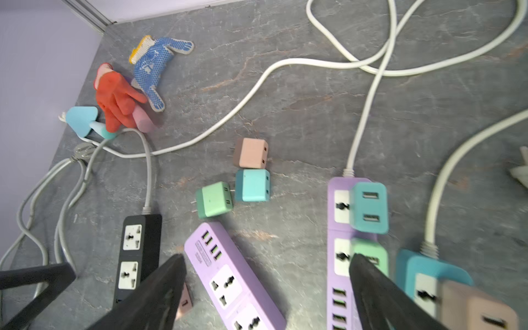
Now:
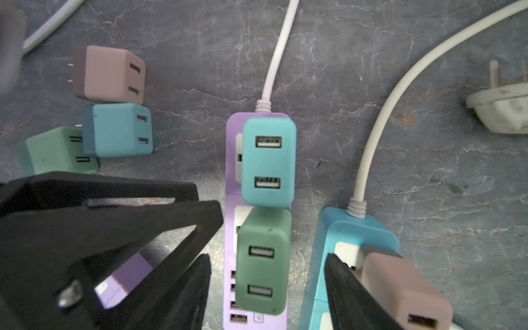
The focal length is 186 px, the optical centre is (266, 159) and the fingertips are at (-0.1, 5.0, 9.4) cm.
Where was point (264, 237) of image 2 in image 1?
[372, 251]
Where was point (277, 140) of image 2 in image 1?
[375, 194]
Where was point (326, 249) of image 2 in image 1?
[408, 278]
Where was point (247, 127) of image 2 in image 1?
[358, 186]
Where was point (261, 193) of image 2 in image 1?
[367, 224]
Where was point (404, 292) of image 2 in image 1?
[473, 298]
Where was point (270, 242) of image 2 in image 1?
[376, 254]
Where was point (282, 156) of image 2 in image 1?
[379, 203]
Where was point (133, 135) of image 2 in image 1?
[264, 189]
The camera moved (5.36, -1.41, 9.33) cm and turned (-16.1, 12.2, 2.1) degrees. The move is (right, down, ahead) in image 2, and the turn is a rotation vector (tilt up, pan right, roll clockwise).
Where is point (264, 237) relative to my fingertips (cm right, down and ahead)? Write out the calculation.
Match in image 1: (372, 251)
Lens distortion: small
Without the rotation = (372, 251) rotated by (16.1, -12.2, -2.1) degrees = (320, 185)
Shift in x = 320 - 264 = 56 px
Pixels from centre = 320 - 266 = 54 px
Depth = (focal length · move right - pixels from centre · move ahead) / shift = (186 · 5.36 - 54 · 9.33) / 56 = (996.96 - 503.82) / 56 = 493.14 / 56 = 8.8 cm
Right of the camera ≈ -0.1 cm
Down from the camera ≈ 3.5 cm
From the fingertips = (right, down, depth) - fingertips = (-0.1, 3.5, 8.8) - (-0.1, 5.0, 9.4) = (0.0, -1.5, -0.6) cm
Is that point where the fingertips would close? maybe
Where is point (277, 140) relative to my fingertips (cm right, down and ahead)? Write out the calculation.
Match in image 1: (375, 194)
Lens distortion: small
Without the rotation = (375, 194) rotated by (16.1, -12.2, -2.1) degrees = (326, 137)
Shift in x = 326 - 277 = 49 px
Pixels from centre = 326 - 266 = 60 px
Depth = (focal length · move right - pixels from centre · move ahead) / shift = (186 · 5.36 - 60 · 9.33) / 49 = (996.96 - 559.8) / 49 = 437.16 / 49 = 8.9 cm
Right of the camera = (x - centre x) · depth / focal length = (277 - 266) · 8.9 / 186 = 0.5 cm
Down from the camera = (y - centre y) · depth / focal length = (140 - 159) · 8.9 / 186 = -0.9 cm
From the fingertips = (right, down, depth) - fingertips = (0.5, -0.9, 8.9) - (-0.1, 5.0, 9.4) = (0.6, -5.9, -0.5) cm
Is that point where the fingertips would close? no
